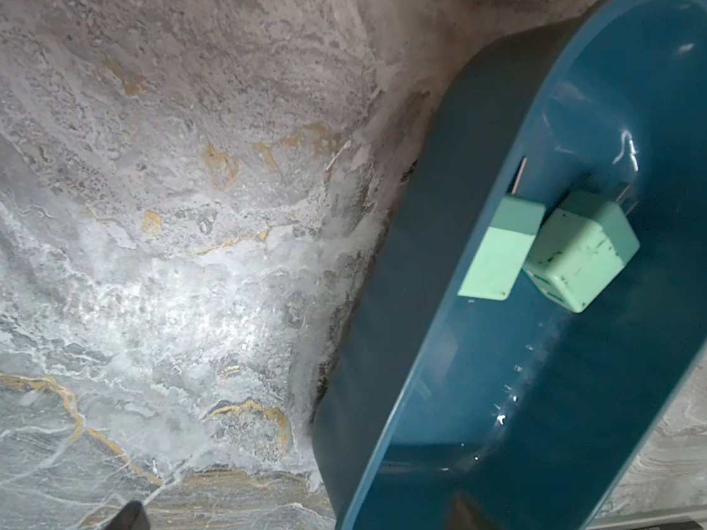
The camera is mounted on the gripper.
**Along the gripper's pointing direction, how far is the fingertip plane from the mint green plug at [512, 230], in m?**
0.109 meters

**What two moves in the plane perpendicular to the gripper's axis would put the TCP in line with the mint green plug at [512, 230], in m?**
0.092 meters to the right, 0.020 meters up

